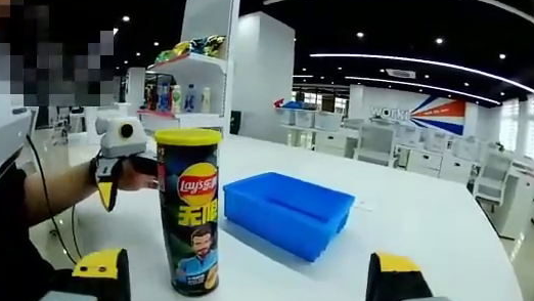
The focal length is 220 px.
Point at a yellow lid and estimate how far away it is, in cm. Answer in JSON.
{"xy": [168, 136], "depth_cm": 18.3}
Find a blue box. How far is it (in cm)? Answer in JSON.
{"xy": [257, 208], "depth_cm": 37.6}
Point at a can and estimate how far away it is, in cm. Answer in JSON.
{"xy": [188, 170], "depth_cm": 19.0}
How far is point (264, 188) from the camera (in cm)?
53.0
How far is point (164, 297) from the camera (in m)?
0.22
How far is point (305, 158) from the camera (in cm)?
103.5
